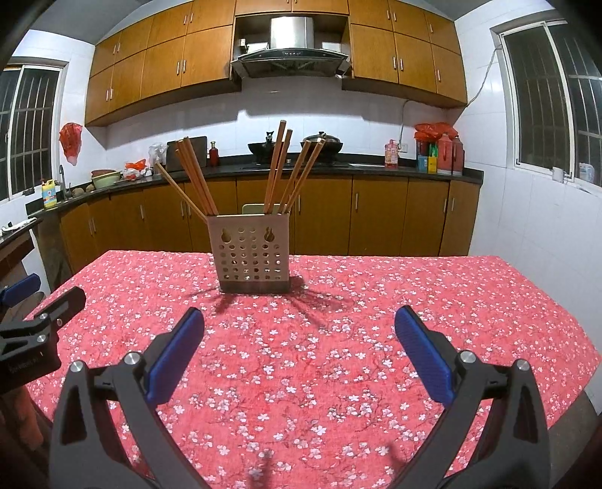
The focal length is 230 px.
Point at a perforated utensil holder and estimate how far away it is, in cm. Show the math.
Location: (249, 245)
Edge pixels: (213, 254), (288, 253)
Size in pixels = √((288 − 213)² + (254 − 253)²) = 75 px
Physical size ≈ 12.6 cm
Depth = focal length × physical size / size in pixels = 230 × 12.6 / 75 = 38.6 cm
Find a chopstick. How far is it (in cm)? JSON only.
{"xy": [174, 186], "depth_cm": 31.7}
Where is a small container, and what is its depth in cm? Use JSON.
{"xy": [214, 153], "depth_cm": 179.1}
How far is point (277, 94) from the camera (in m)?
1.694
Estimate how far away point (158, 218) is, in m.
1.475
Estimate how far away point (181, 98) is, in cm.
155.8
